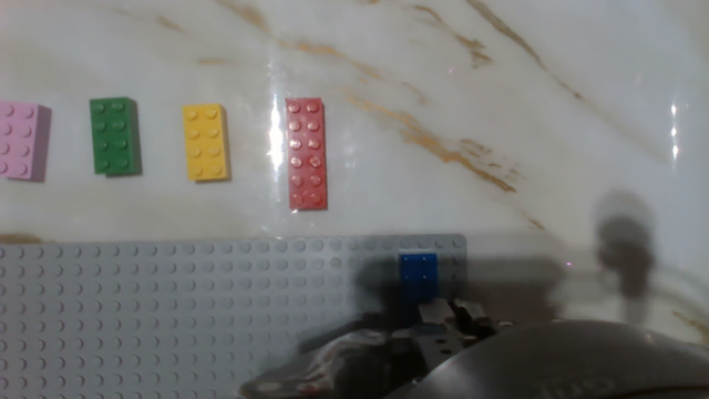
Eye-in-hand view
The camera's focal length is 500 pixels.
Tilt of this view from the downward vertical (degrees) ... 2
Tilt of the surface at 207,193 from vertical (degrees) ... 90
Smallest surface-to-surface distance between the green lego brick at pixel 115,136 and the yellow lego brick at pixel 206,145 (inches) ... 0.8
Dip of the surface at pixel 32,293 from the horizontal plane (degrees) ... 2
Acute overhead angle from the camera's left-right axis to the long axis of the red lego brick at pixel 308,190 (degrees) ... 88
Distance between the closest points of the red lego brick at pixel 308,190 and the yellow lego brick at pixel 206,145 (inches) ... 1.0
